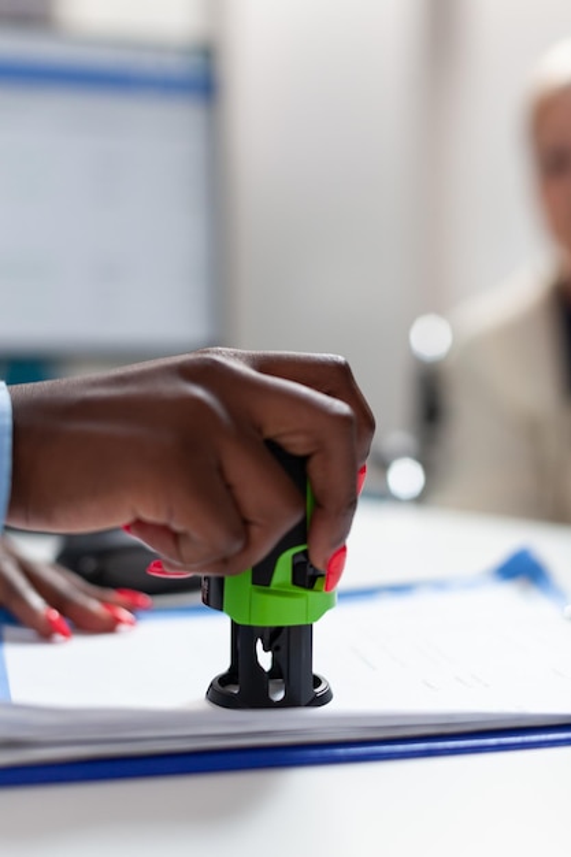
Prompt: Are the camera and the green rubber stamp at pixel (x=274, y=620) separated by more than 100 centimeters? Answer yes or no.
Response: No

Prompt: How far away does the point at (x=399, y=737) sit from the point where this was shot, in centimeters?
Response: 55.6

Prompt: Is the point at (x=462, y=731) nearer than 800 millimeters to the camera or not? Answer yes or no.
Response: Yes

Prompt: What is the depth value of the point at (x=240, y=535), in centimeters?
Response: 54.7

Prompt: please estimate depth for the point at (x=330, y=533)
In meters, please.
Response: 0.557

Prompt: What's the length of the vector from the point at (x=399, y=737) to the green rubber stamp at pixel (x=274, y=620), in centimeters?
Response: 6.1

